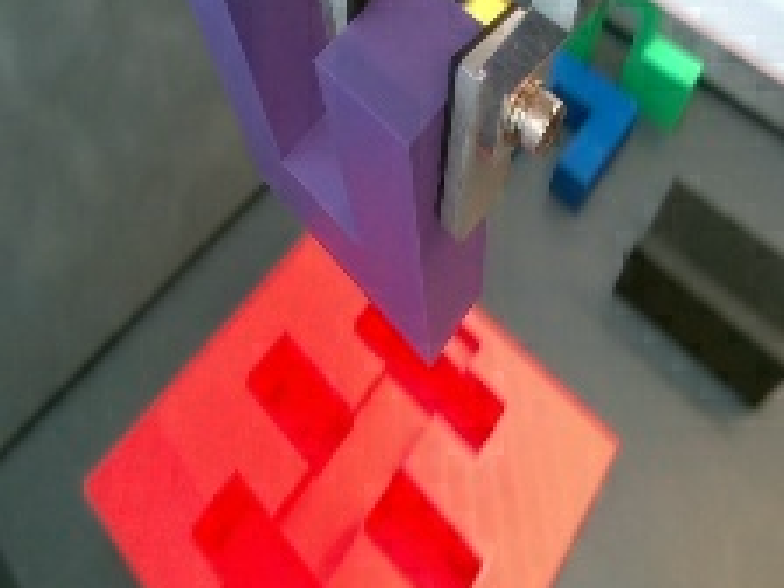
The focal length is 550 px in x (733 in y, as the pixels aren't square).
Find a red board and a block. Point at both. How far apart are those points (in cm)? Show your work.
Red board: at (313, 509), depth ≈ 32.6 cm
Block: at (722, 320), depth ≈ 38.4 cm
Gap across the image ≈ 29.3 cm
Depth gap = 38.4 − 32.6 = 5.8 cm
Total distance = √(gap across the image² + depth gap²) = √(29.3² + 5.8²) = 29.9 cm
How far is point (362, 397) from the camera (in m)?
0.35
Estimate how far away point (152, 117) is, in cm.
42.7
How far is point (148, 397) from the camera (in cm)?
40.3
